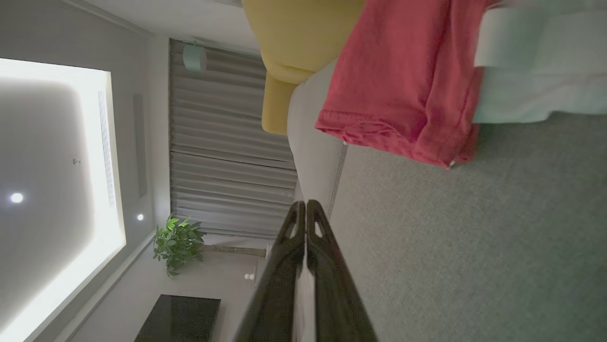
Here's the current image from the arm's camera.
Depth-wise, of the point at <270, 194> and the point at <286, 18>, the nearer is the point at <286, 18>.
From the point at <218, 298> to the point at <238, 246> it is 91 cm.
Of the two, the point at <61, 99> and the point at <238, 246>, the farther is the point at <238, 246>.
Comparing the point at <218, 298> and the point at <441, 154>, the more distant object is the point at <218, 298>.
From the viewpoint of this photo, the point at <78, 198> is 240 cm away.
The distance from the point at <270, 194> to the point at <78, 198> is 240 cm.
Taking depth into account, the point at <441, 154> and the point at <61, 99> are 306 cm apart.
